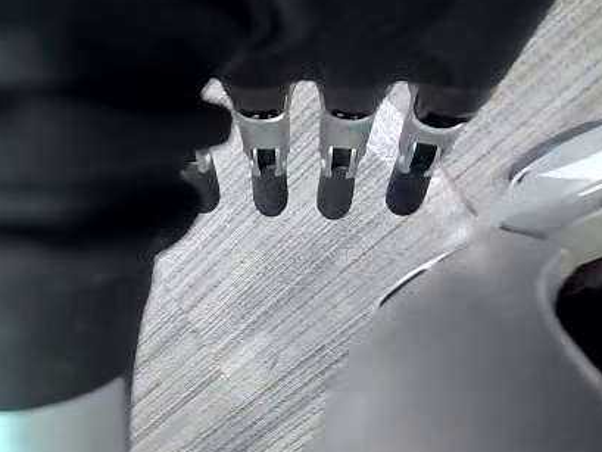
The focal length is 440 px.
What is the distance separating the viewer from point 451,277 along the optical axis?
5.75 inches

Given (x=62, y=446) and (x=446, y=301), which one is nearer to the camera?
(x=62, y=446)

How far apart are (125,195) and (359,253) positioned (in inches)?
21.19

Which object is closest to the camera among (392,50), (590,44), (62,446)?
(62,446)

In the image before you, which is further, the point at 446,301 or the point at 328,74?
the point at 446,301

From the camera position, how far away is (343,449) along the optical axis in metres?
0.107

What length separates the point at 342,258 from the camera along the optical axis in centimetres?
59.1

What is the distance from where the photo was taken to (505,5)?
80 mm

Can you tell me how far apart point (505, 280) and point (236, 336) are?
0.546 m

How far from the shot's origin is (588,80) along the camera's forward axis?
1.716ft

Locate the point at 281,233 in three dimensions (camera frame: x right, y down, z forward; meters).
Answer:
(-0.026, 0.011, 0.617)

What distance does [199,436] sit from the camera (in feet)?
2.100

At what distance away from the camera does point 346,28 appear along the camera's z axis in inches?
3.13

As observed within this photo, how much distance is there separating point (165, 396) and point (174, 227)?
27.03 inches

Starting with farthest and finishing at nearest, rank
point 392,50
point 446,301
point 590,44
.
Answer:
point 590,44, point 446,301, point 392,50

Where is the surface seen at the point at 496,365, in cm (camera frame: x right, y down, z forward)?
(4.3, 3.1, 9.7)

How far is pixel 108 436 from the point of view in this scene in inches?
2.55

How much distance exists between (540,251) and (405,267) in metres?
0.440

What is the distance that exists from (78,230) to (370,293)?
1.785 ft

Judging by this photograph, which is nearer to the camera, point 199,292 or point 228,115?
point 228,115

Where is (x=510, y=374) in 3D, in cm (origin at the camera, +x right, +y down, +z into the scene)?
(4.4, 3.1, 9.3)

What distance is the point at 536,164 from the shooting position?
0.513 meters

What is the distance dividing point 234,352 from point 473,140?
415mm
